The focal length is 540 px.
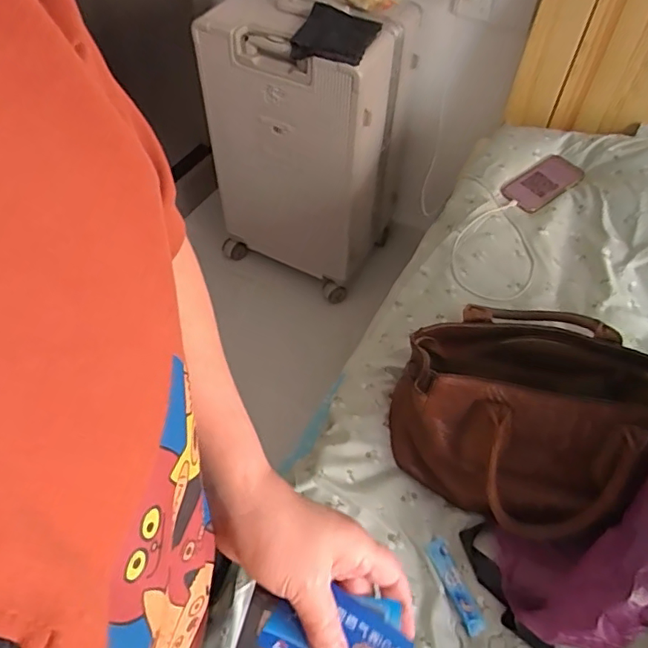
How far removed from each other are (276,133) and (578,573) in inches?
41.54

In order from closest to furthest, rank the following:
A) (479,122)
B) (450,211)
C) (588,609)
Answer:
(588,609) < (450,211) < (479,122)

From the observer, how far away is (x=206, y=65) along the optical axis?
47.22 inches

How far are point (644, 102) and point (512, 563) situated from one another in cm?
105.9

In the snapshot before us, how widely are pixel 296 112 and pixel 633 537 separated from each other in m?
1.00

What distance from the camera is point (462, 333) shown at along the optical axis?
2.242 feet

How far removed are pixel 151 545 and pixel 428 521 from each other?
537 mm

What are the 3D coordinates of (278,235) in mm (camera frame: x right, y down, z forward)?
(-128, -249, 1527)

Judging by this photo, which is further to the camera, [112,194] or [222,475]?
[222,475]

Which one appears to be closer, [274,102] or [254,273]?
[274,102]

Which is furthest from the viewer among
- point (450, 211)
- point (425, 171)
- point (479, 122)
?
point (425, 171)

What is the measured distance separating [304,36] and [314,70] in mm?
66

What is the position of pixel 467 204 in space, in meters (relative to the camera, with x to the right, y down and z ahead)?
(0.281, -0.235, 1.064)

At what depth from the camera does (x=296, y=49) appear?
1084 mm

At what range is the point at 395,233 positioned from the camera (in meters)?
1.77

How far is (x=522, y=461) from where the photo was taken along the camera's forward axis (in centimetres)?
65.9

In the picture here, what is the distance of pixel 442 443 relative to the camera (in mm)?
677

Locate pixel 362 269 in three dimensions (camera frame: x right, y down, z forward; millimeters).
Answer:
(127, -178, 1776)

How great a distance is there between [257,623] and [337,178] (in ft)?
3.50

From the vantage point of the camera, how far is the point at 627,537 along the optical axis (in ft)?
1.80

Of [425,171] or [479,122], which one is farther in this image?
[425,171]

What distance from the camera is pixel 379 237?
1804mm

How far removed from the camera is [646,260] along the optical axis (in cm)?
96.3
